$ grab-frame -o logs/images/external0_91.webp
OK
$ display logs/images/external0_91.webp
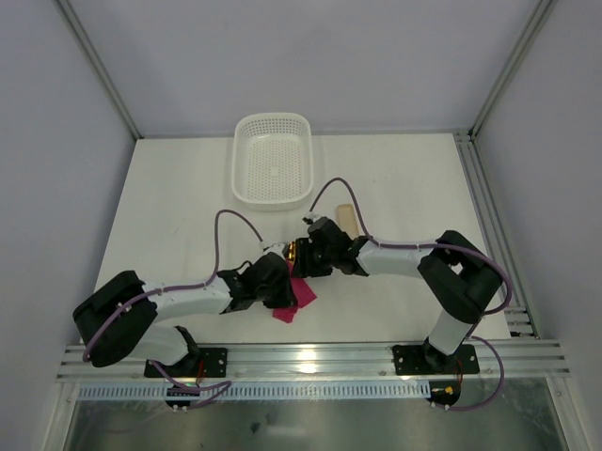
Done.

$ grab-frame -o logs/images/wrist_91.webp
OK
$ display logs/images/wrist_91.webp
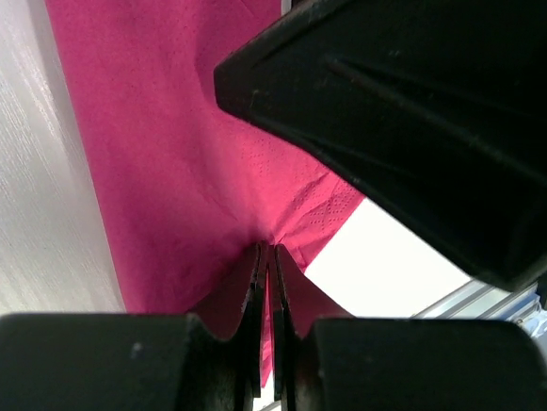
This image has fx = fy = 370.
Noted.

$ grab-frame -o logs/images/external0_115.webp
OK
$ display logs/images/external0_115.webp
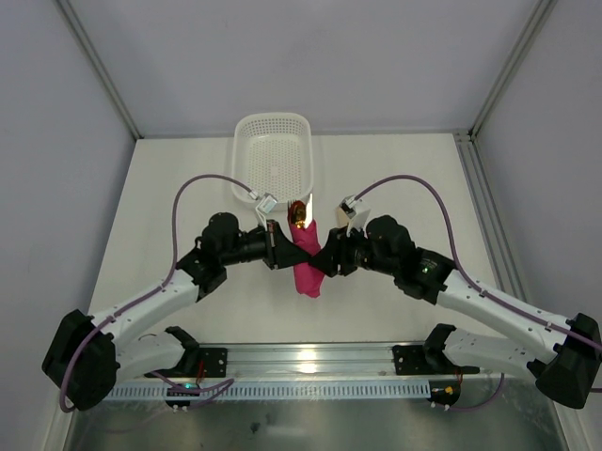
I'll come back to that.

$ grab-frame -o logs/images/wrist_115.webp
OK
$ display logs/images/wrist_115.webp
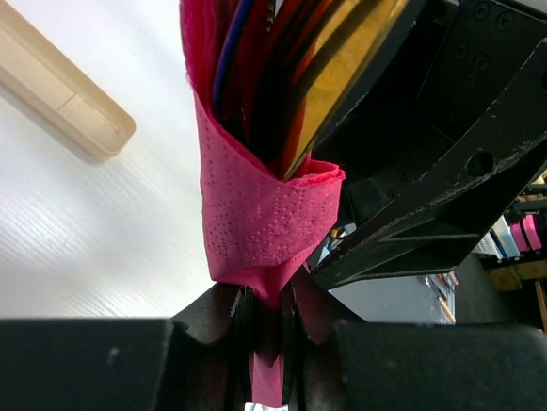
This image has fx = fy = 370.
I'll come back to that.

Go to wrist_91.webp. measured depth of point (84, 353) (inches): 1.3
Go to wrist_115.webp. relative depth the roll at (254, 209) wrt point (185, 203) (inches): -11.7
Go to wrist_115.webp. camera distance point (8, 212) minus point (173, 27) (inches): -7.4
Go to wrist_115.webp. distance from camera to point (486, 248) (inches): 40.4
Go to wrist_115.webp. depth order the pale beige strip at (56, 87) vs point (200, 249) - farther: point (200, 249)
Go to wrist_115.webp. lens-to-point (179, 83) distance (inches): 16.8
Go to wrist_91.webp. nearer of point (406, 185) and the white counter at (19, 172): point (406, 185)
